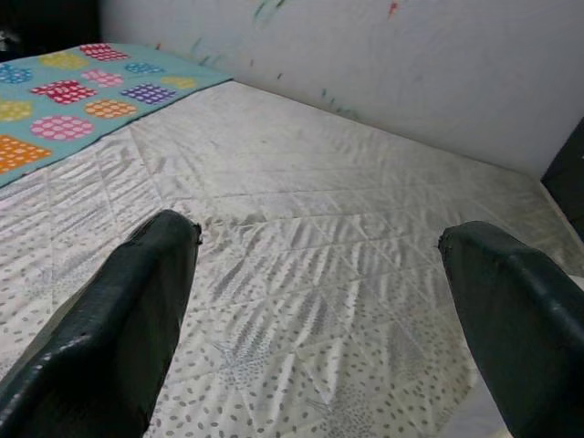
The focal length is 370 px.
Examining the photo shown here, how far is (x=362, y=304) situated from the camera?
622mm

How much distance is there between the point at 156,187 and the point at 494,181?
1.025 meters

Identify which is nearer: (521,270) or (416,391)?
(521,270)

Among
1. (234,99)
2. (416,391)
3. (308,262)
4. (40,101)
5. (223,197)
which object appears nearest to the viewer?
(416,391)

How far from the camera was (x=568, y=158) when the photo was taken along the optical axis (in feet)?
3.860

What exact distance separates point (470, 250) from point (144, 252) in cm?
7.3

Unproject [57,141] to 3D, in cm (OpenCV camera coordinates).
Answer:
(-52.8, -16.6, 82.2)

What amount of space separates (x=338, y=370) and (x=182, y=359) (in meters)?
0.209

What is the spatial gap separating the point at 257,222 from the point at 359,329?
0.950ft

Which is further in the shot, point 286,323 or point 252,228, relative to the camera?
point 252,228

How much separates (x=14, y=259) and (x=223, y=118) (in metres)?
0.711

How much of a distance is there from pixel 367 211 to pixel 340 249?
179 millimetres

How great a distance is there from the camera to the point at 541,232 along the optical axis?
0.990 metres

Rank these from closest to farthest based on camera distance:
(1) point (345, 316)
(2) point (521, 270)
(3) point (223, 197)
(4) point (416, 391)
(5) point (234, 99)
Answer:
(2) point (521, 270), (4) point (416, 391), (1) point (345, 316), (3) point (223, 197), (5) point (234, 99)

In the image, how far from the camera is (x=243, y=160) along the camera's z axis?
0.936 metres

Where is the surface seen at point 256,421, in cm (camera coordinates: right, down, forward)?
(-4.3, 23.6, 42.8)

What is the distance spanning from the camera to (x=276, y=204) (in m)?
0.803

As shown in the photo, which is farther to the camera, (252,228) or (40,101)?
(40,101)

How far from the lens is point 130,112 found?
1.015 m

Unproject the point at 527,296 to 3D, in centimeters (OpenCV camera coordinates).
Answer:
(4.2, 1.4, 6.7)

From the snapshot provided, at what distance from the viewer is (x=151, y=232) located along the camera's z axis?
0.082m

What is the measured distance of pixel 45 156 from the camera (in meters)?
0.768

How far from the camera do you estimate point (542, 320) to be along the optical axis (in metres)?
0.064
